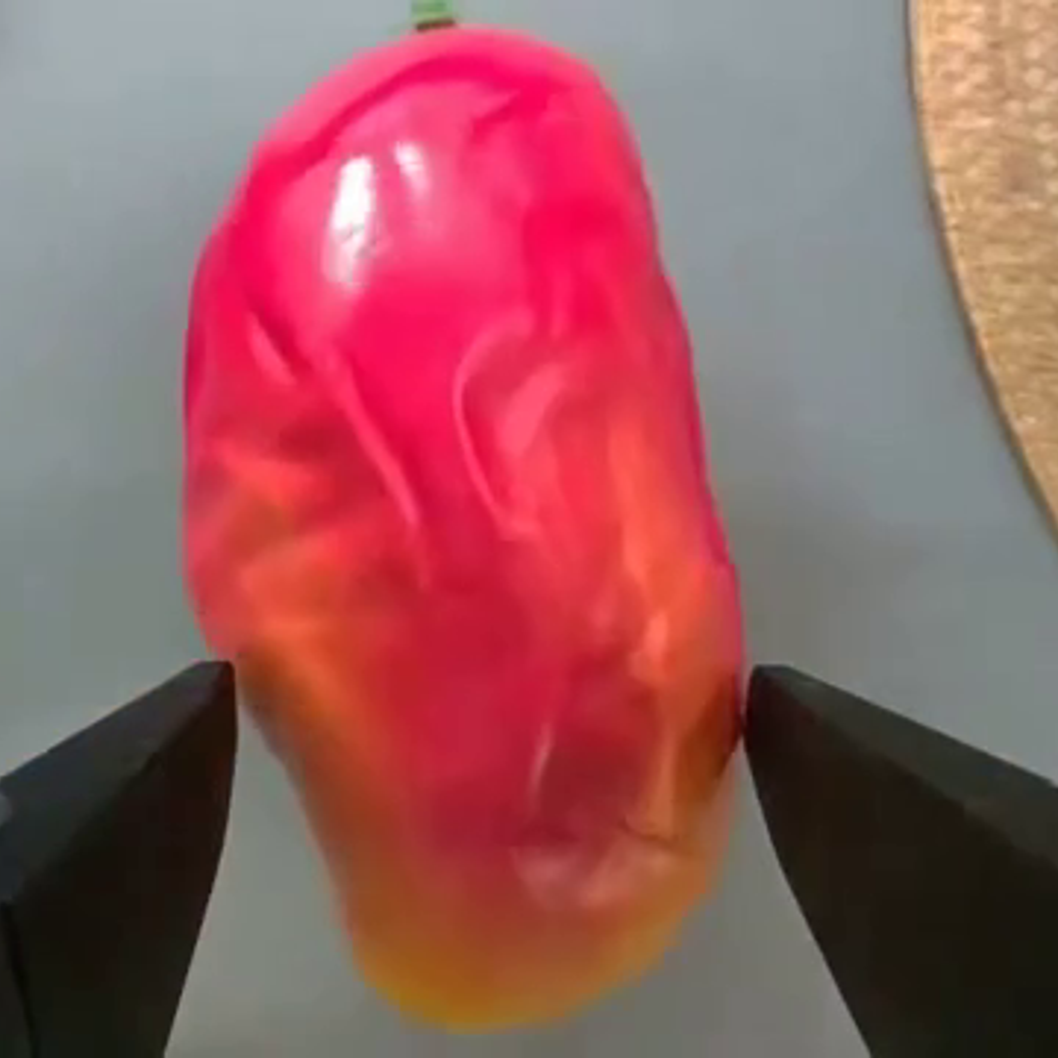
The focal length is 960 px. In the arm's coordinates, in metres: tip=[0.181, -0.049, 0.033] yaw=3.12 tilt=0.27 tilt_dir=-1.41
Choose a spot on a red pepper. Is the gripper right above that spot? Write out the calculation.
Red pepper: at (465, 530)
Spot straight below the gripper: (496, 703)
Error right in the picture ≈ -0.003 m
Error up in the picture ≈ 0.021 m
Picture right, in the arm's axes = (cos(yaw), sin(yaw)) = (cos(3.12), sin(3.12)) = (-1.000, 0.022)
Picture up, in the arm's axes = (-sin(yaw), cos(yaw)) = (-0.022, -1.000)
Move = error right × picture right + error up × picture up = -0.003 × (-1.000, 0.022) + 0.021 × (-0.022, -1.000) = (0.003, -0.021) m
Goal = tip + move = (0.181, -0.049) + (0.003, -0.021) = (0.184, -0.070) m
Distance to move = √(0.003² + (-0.021)²) = 0.021 m
Lined up (within 0.02 m)? 0.021 ≥ 0.02, so no
